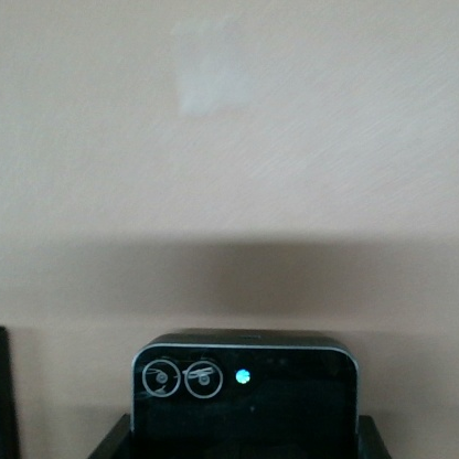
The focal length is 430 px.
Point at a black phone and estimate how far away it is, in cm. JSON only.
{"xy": [244, 427], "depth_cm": 13.2}
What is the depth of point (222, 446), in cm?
13.2
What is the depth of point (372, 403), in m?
0.165
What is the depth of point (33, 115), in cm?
15.3
